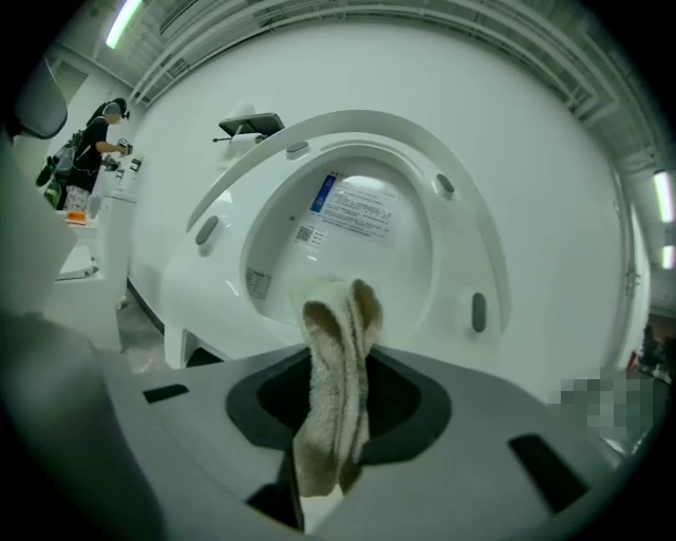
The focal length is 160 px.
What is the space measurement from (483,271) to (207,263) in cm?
33.9

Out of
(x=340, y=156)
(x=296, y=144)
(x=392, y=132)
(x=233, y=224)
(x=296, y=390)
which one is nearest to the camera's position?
(x=296, y=390)

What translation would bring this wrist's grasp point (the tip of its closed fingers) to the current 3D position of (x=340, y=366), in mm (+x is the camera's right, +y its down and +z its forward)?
(7, 3, -24)

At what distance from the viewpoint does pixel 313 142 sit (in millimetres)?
220

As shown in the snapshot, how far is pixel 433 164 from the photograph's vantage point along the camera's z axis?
25.4 centimetres

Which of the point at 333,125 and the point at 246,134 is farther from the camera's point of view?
the point at 246,134

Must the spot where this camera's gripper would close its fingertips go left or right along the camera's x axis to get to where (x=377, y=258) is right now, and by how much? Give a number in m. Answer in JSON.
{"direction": "right", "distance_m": 0.061}

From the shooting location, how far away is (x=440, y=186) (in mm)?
187

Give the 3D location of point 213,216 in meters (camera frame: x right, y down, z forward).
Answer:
(-0.143, -0.059, 0.148)

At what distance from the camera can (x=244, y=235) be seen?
154 mm

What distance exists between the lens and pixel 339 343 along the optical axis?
0.088 metres

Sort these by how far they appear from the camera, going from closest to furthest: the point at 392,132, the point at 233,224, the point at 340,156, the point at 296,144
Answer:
the point at 233,224, the point at 296,144, the point at 340,156, the point at 392,132

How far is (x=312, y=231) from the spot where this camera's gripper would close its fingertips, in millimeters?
174

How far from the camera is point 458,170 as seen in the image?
21.1 centimetres

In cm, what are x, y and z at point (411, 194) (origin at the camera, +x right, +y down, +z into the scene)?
(12.0, -12.4, 24.4)

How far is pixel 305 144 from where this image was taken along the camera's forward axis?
20.4 cm

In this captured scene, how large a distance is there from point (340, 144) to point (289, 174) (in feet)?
0.350

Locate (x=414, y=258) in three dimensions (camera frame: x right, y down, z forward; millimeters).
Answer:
(110, -14, 224)

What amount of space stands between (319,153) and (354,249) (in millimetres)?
157

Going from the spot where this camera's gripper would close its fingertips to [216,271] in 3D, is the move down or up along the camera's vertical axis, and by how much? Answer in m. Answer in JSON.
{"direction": "up", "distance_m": 0.050}

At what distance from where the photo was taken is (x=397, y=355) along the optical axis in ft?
0.266

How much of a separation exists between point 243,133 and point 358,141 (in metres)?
0.509

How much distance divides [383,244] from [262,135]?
1.662 feet

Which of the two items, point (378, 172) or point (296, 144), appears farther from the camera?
point (378, 172)

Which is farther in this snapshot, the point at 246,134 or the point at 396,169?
the point at 246,134

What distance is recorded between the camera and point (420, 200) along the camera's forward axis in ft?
0.790

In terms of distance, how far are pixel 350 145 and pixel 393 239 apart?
0.172 m
